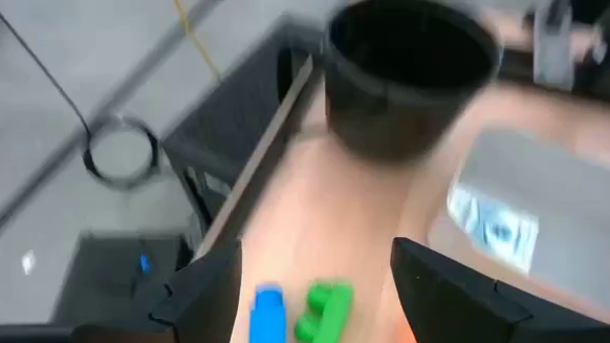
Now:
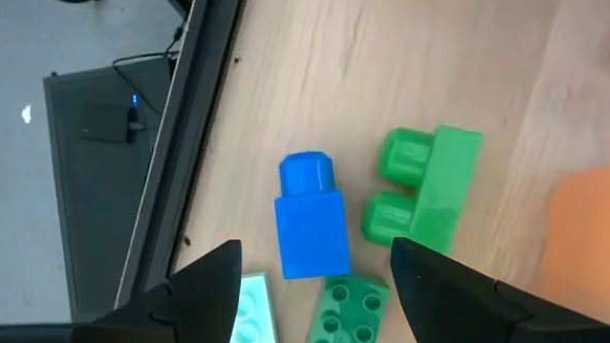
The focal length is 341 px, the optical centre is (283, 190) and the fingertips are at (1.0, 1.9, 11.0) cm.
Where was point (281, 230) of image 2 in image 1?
[251, 325]
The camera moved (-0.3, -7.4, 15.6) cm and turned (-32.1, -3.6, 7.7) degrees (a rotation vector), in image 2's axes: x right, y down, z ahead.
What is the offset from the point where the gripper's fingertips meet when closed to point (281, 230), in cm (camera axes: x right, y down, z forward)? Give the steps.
Match in image 1: (251, 325)
Lens distortion: small
Corrected for the turn = (251, 325) rotated by (32.1, 3.6, -7.7) degrees = (279, 129)
Parallax in y = 129 - 230 = -101 px
Pixels from centre = 129 - 190 = -61 px
Depth = (focal length × move down - pixels from centre × move ahead) / parallax = (341 × (-7.4) - (-61) × 15.6) / (-101) = (-2523.4 - (-951.6)) / (-101) = -1571.8 / (-101) = 15.6 cm
Right of the camera = (x - centre x) × depth / focal length = (281 - 283) × 15.6 / 341 = -0.1 cm
Down from the camera = (y - centre y) × depth / focal length = (230 - 190) × 15.6 / 341 = 1.8 cm
From the fingertips = (right, down, depth) - fingertips = (-0.1, 1.8, 15.6) - (1.0, 1.9, 11.0) = (-1.1, -0.1, 4.6) cm
Between the fingers? no
